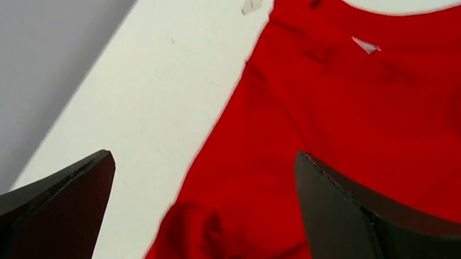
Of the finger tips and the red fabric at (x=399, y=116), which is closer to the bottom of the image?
the finger tips
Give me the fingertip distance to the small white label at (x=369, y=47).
roughly 17.9 cm
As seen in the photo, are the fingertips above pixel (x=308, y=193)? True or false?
true
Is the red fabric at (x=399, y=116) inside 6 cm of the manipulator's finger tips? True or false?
false
